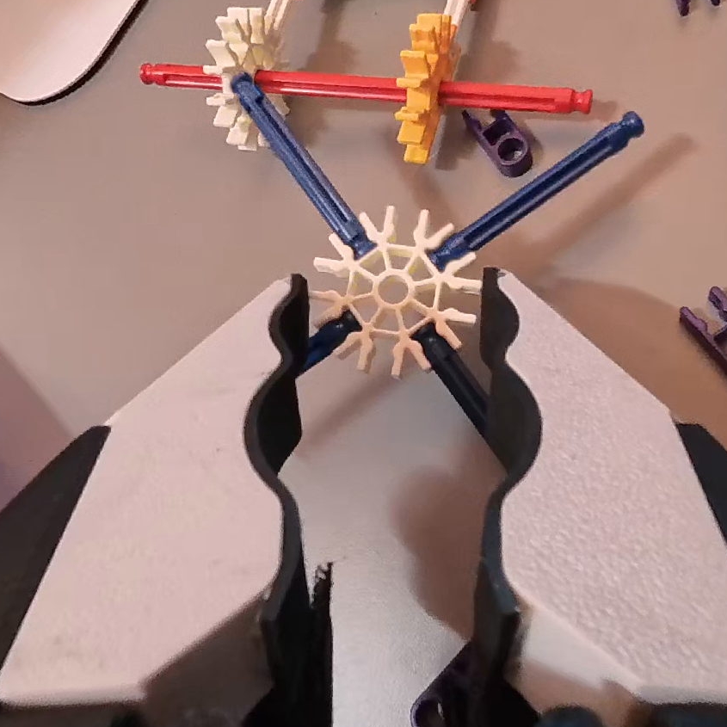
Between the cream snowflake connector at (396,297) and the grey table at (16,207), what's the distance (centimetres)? Just about 16.5 cm.
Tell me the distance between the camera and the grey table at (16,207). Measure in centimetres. Looks like 25.0 cm.
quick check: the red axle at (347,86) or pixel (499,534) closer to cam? Pixel (499,534) is closer.
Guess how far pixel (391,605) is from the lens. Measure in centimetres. That's 16.1 cm.
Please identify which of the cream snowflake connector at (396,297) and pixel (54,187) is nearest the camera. The cream snowflake connector at (396,297) is in front.
